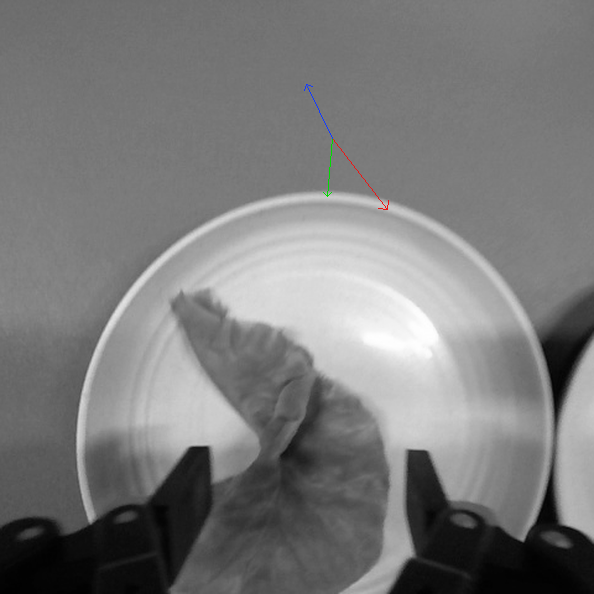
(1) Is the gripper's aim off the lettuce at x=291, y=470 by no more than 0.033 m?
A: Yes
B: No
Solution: A
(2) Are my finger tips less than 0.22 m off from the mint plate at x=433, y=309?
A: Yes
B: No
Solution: A
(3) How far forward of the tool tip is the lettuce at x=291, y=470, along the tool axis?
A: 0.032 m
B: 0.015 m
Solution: A
